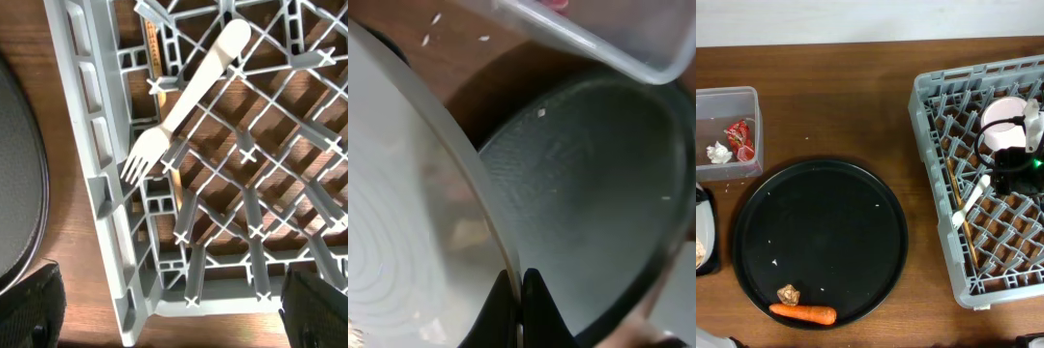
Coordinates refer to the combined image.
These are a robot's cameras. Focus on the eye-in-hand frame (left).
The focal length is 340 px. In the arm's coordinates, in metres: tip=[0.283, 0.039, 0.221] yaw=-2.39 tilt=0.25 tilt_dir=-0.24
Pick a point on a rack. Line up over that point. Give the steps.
Rack: at (104, 182)
Where the gripper would land: (209, 143)
Gap right in the picture ≈ -0.072 m
Gap up in the picture ≈ -0.017 m
Picture right, in the arm's axes = (cos(yaw), sin(yaw)) = (cos(-2.39), sin(-2.39)) = (-0.731, -0.683)
Picture up, in the arm's axes = (-sin(yaw), cos(yaw)) = (0.683, -0.731)
Move = gap right * picture right + gap up * picture up = -0.072 * (-0.731, -0.683) + (-0.017) * (0.683, -0.731) = (0.041, 0.062) m
New position = tip + move = (0.283, 0.039) + (0.041, 0.062) = (0.324, 0.101) m
Length of the move = sqrt(0.041^2 + 0.062^2) = 0.074 m
Lined up before the move (within 0.02 m)? 0.074 >= 0.02, so no
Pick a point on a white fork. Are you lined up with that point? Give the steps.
White fork: at (187, 97)
Where the gripper would land: (209, 143)
Gap right in the picture ≈ -0.017 m
Gap up in the picture ≈ 0.043 m
Picture right, in the arm's axes = (cos(yaw), sin(yaw)) = (cos(-2.39), sin(-2.39)) = (-0.731, -0.683)
Picture up, in the arm's axes = (-sin(yaw), cos(yaw)) = (0.683, -0.731)
Move = gap right * picture right + gap up * picture up = -0.017 * (-0.731, -0.683) + 0.043 * (0.683, -0.731) = (0.042, -0.020) m
New position = tip + move = (0.283, 0.039) + (0.042, -0.020) = (0.325, 0.019) m
Length of the move = sqrt(0.042^2 + (-0.020)^2) = 0.047 m
Lined up (within 0.02 m)? 0.047 >= 0.02, so no
